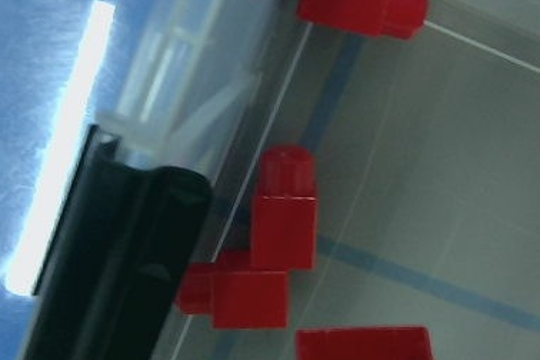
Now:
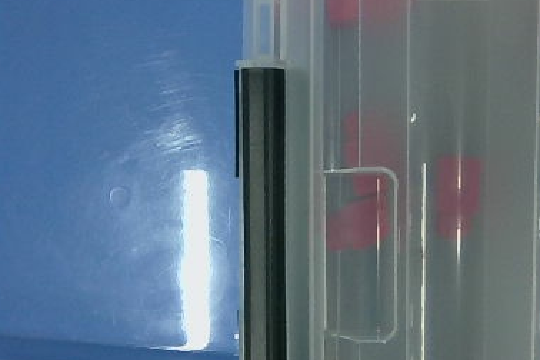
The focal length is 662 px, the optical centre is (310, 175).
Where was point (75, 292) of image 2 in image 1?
out of view
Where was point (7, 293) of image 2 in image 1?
out of view
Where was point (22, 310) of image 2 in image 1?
out of view
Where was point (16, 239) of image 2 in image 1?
out of view
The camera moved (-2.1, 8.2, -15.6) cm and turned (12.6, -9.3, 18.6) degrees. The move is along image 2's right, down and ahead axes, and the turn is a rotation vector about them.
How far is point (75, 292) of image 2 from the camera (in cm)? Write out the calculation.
Same point in image 1: out of view, so can't triangulate
Estimated depth ≈ 50.2 cm
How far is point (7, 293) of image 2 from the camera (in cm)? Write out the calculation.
Same point in image 1: out of view, so can't triangulate
Estimated depth ≈ 50.5 cm
